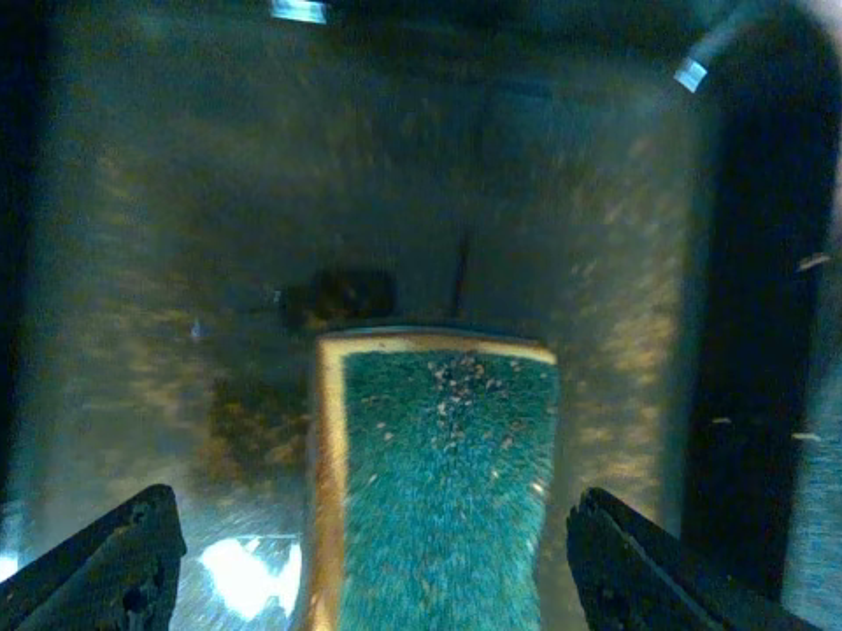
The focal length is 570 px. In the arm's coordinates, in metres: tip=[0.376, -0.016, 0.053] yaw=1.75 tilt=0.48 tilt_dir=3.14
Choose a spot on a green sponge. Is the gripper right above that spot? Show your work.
Green sponge: at (435, 397)
Where the gripper would land: (361, 478)
Error right in the image ≈ 0.015 m
Error up in the image ≈ 0.017 m
Image right, in the arm's axes = (cos(yaw), sin(yaw)) = (cos(1.75), sin(1.75)) = (-0.178, 0.984)
Image up, in the arm's axes = (-sin(yaw), cos(yaw)) = (-0.984, -0.178)
Move = error right × image right + error up × image up = 0.015 × (-0.178, 0.984) + 0.017 × (-0.984, -0.178) = (-0.019, 0.012) m
Goal = tip + move = (0.376, -0.016) + (-0.019, 0.012) = (0.357, -0.004) m
Length of the move = √((-0.019)² + 0.012²) = 0.022 m
Lined up (within 0.02 m)? 0.022 ≥ 0.02, so no
